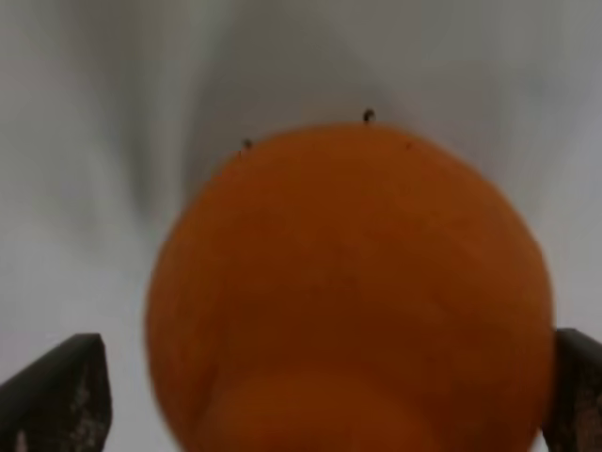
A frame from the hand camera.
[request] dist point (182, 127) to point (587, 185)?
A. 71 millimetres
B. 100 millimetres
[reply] B. 100 millimetres
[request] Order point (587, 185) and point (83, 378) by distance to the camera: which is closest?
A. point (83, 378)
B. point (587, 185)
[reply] A. point (83, 378)
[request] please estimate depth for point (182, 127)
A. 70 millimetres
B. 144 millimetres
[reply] B. 144 millimetres
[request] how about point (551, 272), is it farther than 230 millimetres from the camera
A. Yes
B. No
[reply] B. No
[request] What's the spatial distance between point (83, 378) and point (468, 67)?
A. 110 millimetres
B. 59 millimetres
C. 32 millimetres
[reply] A. 110 millimetres
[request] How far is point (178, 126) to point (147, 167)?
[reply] 13 millimetres.
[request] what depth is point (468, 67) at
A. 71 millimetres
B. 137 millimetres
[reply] B. 137 millimetres
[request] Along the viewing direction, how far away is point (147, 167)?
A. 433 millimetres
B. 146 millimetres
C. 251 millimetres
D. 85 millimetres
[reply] B. 146 millimetres
